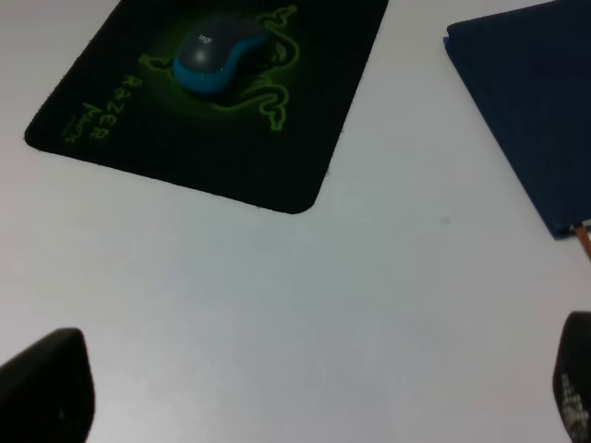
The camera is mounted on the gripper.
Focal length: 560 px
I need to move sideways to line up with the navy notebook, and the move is 0.179m right.
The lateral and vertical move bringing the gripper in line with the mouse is 0.071m left and 0.027m up.
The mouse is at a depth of 0.450m.
